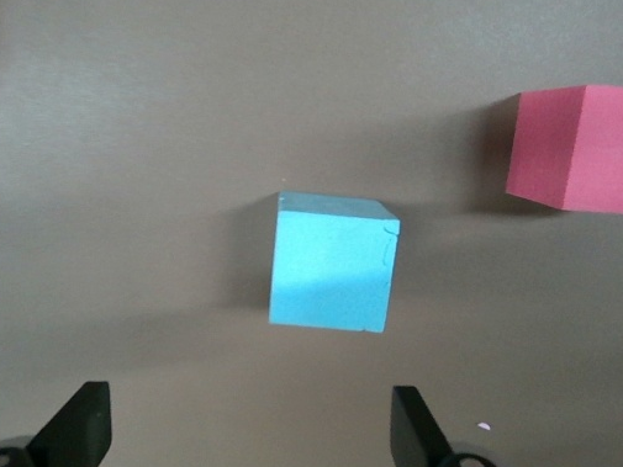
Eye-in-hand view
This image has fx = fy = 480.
Q: In the camera's view, should the gripper head left or right to get from the pink block at (x=591, y=143) to the matte light blue foam cube at (x=336, y=242)? Answer in JSON.
A: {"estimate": "left"}
Q: Hit the pink block at (x=591, y=143) sideways toward the nearest side edge of the frame. Which way is that, right or left? Answer in JSON.
A: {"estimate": "right"}
